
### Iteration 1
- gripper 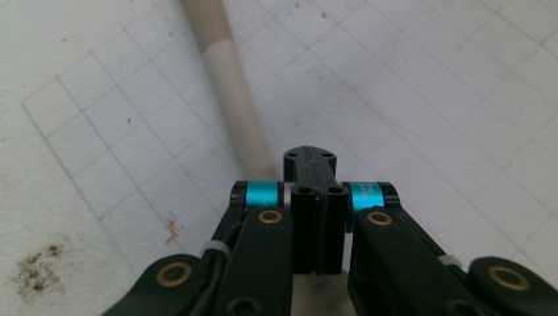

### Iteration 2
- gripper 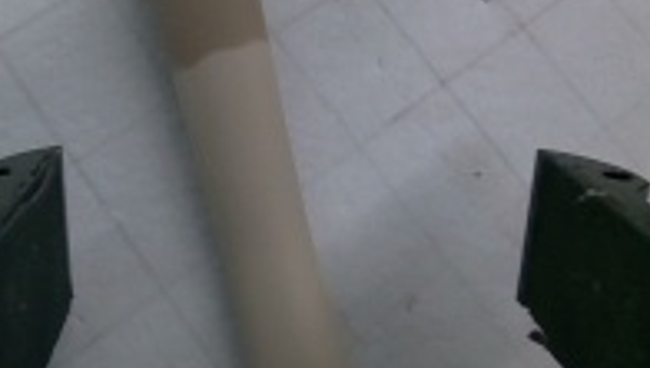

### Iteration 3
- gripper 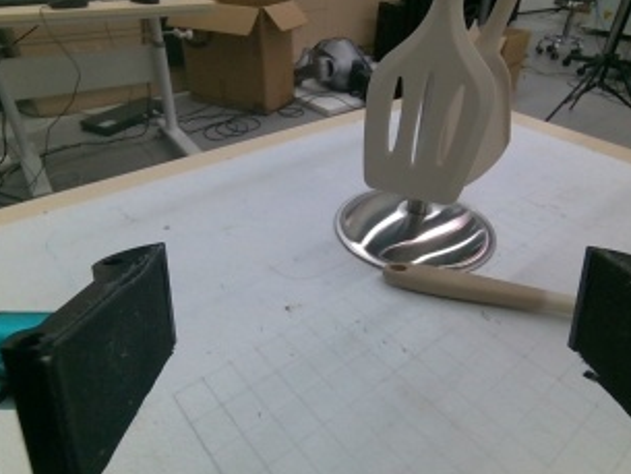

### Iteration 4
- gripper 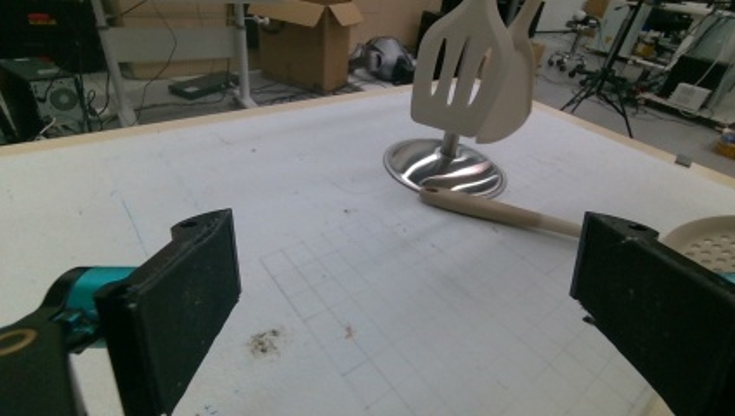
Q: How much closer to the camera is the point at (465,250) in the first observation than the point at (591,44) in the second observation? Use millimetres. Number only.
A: 28
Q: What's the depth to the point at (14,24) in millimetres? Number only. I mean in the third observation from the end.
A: 109

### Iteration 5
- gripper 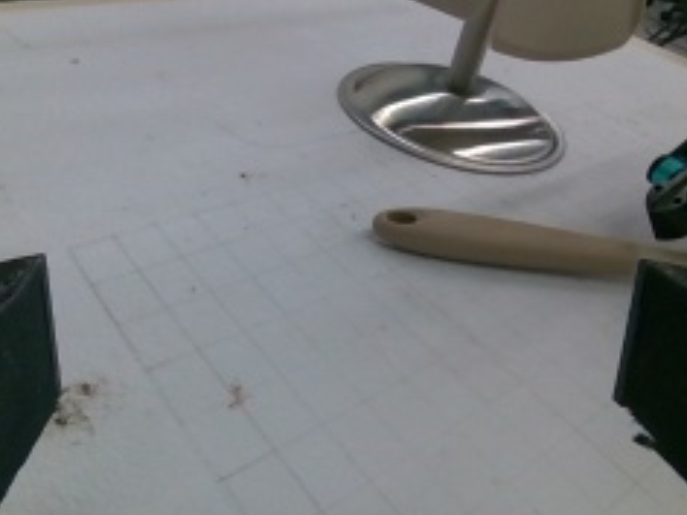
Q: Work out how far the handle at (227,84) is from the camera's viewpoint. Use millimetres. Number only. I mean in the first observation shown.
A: 131
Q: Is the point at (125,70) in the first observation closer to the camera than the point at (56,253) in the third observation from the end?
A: Yes.
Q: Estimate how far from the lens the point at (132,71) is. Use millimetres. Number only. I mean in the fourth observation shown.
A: 2233
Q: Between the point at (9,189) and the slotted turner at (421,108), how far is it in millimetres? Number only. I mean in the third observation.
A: 1864
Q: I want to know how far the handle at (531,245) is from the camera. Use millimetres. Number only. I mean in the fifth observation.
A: 295
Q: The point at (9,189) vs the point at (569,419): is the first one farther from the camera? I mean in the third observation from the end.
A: Yes.
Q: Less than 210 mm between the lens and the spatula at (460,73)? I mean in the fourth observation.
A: No.
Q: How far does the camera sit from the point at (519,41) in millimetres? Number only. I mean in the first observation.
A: 130
